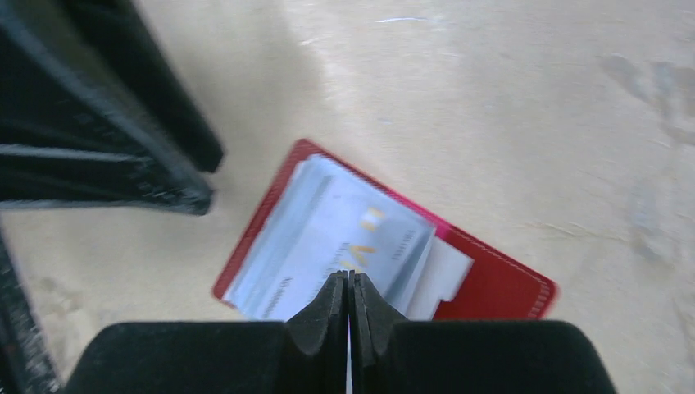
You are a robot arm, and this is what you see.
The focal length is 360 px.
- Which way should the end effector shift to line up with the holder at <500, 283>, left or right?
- Right.
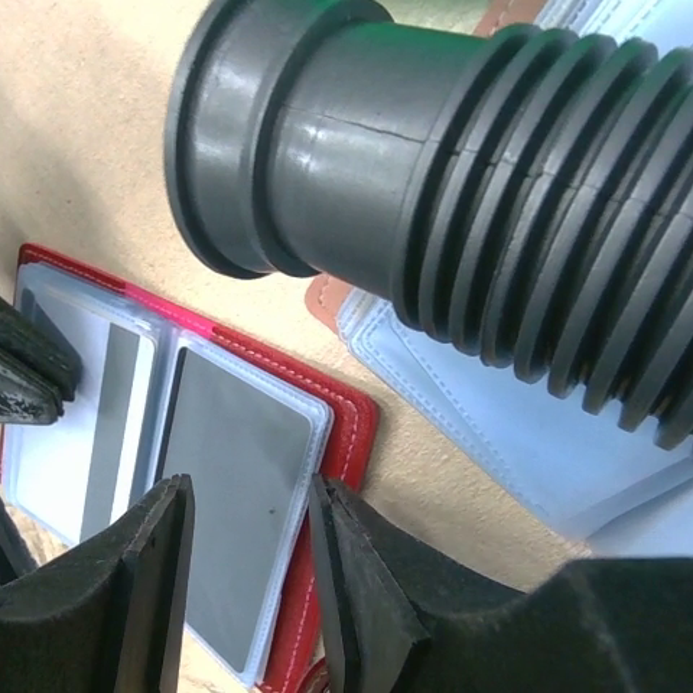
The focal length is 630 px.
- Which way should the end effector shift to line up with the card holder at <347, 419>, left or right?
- Right.
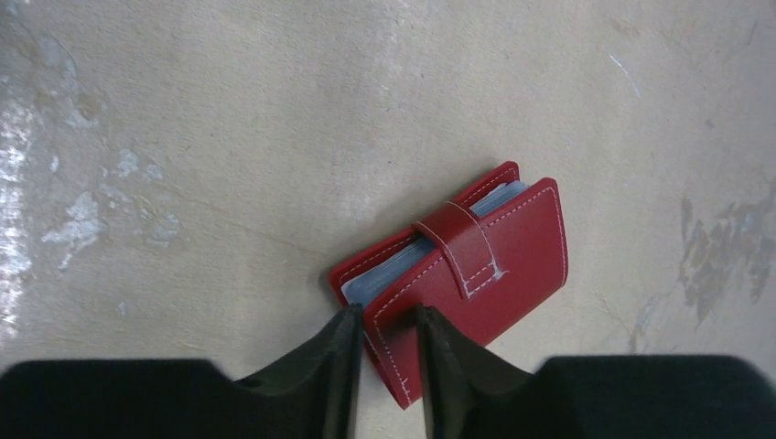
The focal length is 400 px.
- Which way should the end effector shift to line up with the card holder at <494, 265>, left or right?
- Right.
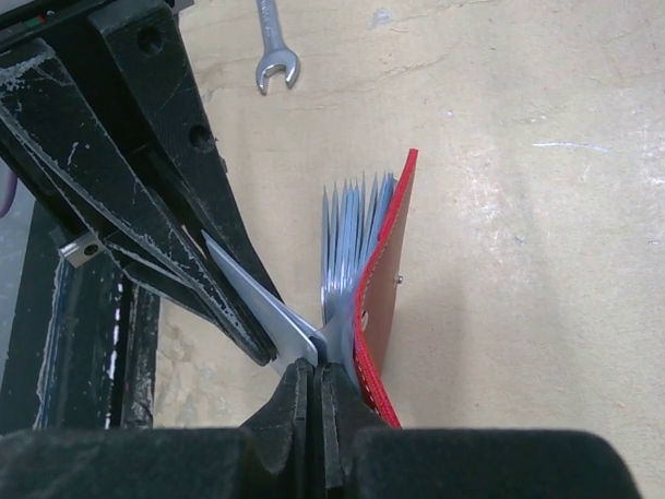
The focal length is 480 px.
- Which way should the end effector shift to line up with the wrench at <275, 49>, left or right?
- Left.
